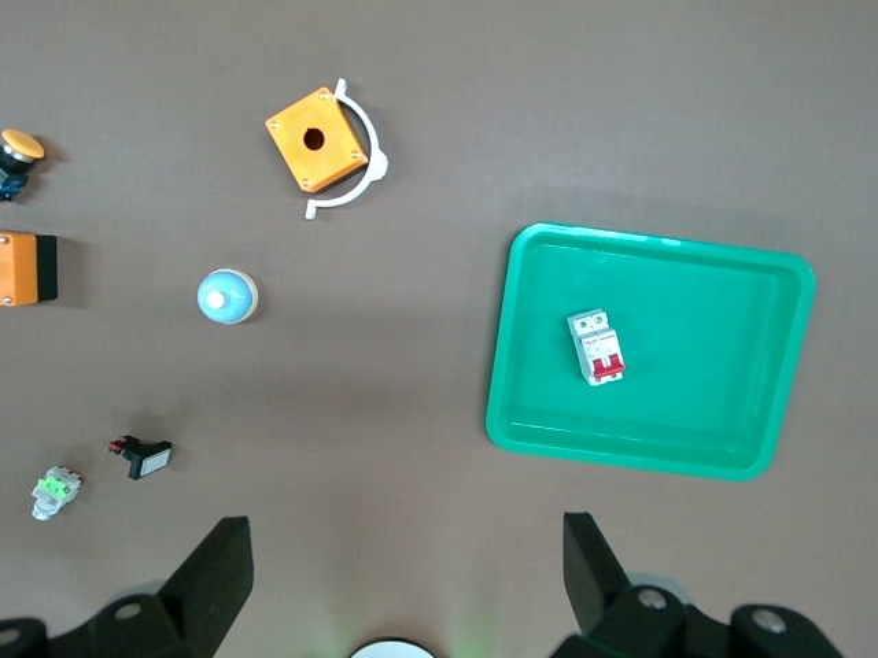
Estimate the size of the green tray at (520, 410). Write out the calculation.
Real size ~ 33.0 cm
Edges: (498, 332), (794, 372)
Size in pixels = sqrt((794 - 498)**2 + (372 - 332)**2) = 299 px
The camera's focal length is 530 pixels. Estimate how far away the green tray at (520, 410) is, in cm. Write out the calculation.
Distance = focal length * real size / size in pixels = 530 * 33.0 / 299 = 58.5 cm
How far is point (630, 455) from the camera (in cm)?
61.4
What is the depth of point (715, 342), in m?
0.610
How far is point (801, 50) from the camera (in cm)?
55.2
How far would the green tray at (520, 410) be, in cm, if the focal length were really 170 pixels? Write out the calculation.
Distance = focal length * real size / size in pixels = 170 * 33.0 / 299 = 18.8 cm
